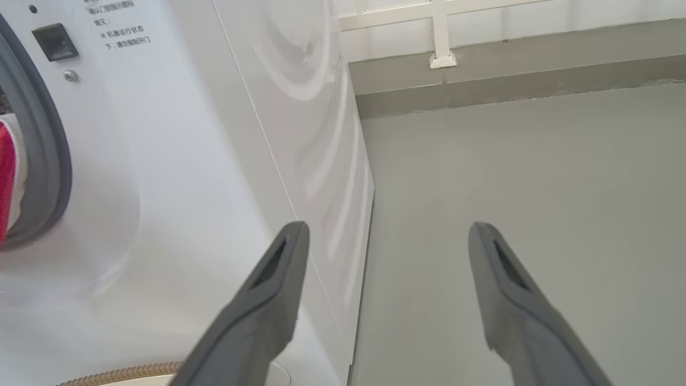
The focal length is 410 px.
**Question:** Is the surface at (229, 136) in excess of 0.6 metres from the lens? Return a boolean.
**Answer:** false

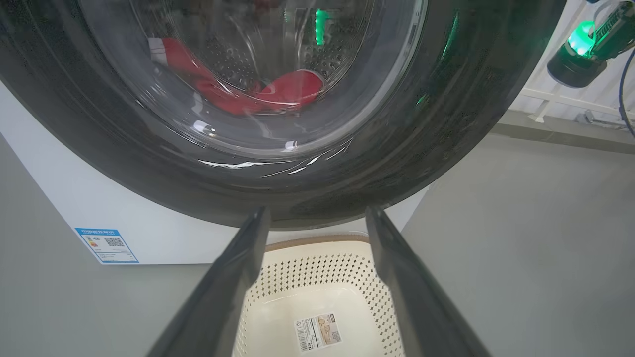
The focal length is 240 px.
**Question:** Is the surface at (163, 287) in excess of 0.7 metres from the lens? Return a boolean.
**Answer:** false

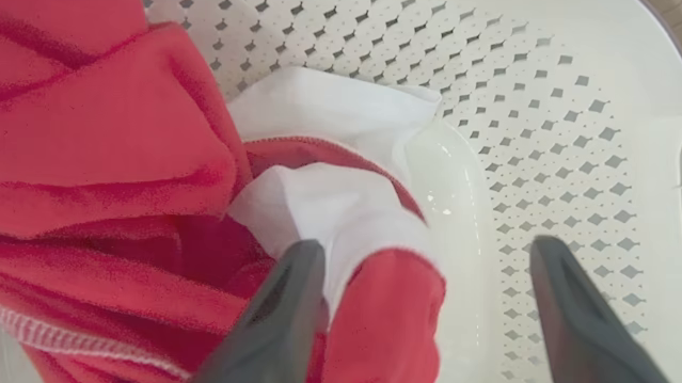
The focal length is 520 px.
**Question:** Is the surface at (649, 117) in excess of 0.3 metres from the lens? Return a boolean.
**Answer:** false

